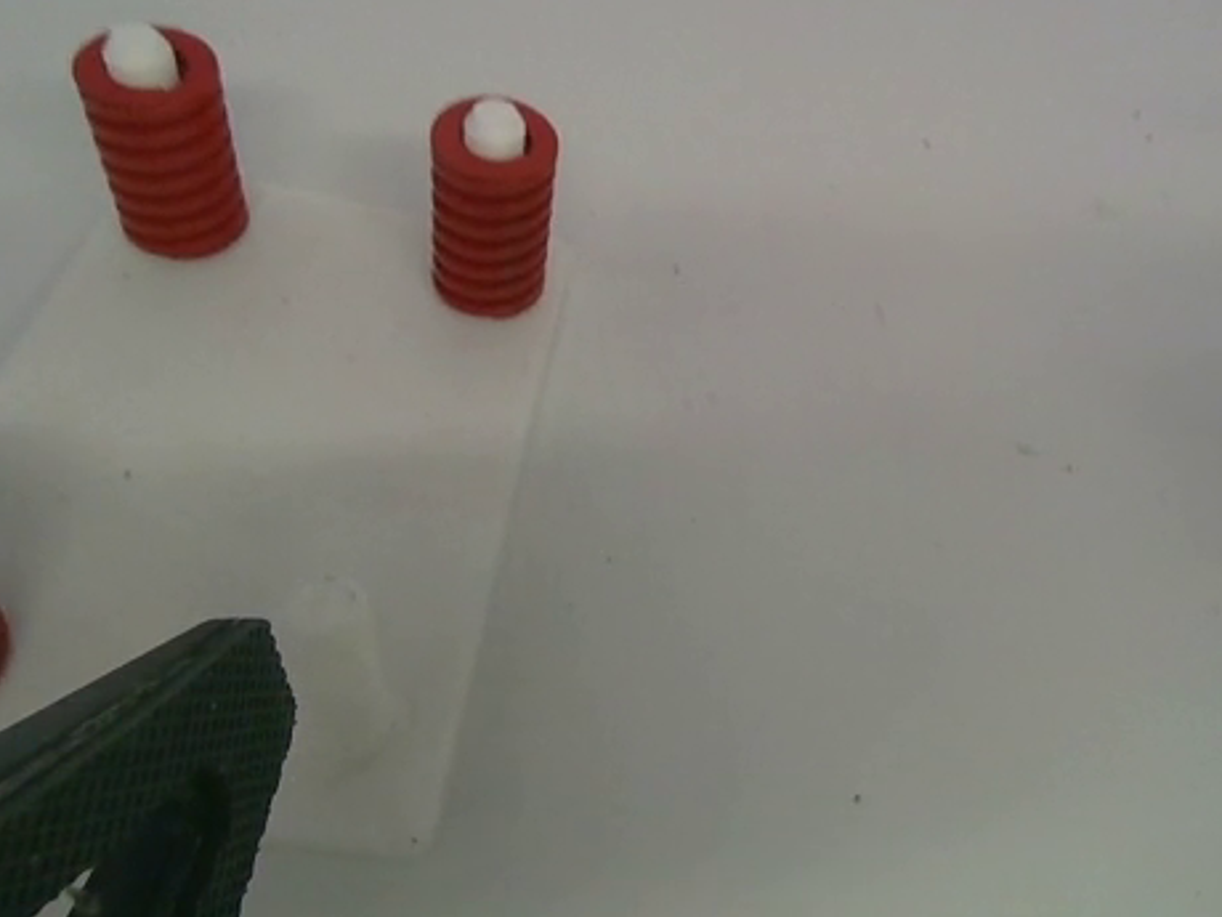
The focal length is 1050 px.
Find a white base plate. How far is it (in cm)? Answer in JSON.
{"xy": [237, 426], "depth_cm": 24.6}
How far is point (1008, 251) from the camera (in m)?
0.356
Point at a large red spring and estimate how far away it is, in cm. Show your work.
Location: (166, 147)
Edges: (103, 158), (226, 127)
Size in the image = sqrt((226 - 103)^2 + (158 - 127)^2) = 127 px
Physical size: about 2.8 cm
Depth = focal length * physical size / size in the image = 1050 * 2.8 / 127 = 23.1 cm
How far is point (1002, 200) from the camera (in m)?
0.372
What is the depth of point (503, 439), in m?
0.264
